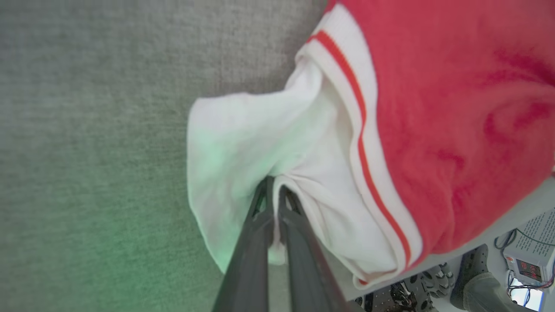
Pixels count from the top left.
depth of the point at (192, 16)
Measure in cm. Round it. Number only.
6

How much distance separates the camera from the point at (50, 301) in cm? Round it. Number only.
7

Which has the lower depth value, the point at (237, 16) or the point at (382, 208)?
point at (237, 16)

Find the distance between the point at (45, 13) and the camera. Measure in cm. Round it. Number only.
5

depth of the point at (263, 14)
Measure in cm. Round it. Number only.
7

